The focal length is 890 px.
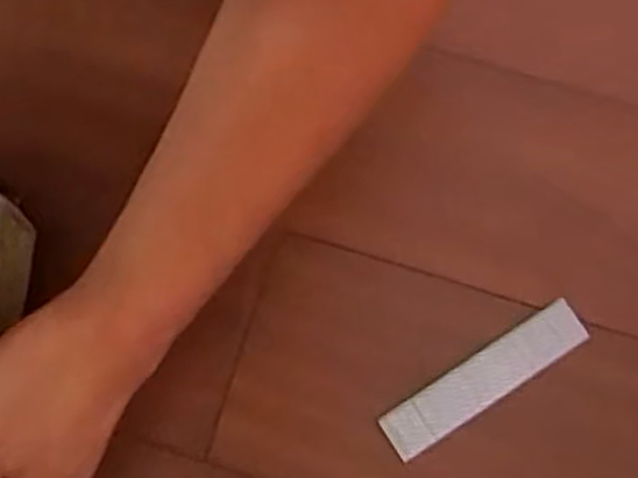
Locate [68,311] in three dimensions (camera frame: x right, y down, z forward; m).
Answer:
(-0.099, 0.029, 0.349)

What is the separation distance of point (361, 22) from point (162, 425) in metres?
0.228

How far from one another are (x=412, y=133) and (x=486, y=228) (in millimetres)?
65

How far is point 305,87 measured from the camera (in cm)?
33.4

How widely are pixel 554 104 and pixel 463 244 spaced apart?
0.316 ft

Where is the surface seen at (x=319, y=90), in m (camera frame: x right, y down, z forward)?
(0.000, -0.056, 0.334)

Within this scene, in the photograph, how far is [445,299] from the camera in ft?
1.521

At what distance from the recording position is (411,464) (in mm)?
439

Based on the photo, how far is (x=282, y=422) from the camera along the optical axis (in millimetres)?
442

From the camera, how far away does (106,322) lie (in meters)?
0.349

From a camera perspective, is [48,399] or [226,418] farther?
[226,418]

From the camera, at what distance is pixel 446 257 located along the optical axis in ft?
1.540

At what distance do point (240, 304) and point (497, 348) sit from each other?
0.434 feet

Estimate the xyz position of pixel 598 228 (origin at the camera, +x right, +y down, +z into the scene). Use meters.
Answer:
(0.148, -0.006, 0.478)

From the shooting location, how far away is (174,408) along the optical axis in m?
0.445

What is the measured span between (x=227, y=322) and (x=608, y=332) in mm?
195

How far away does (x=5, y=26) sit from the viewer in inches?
18.99

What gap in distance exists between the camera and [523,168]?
0.484 m

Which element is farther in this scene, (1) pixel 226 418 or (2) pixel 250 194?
(1) pixel 226 418

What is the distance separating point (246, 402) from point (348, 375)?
53mm

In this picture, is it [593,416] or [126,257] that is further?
[593,416]
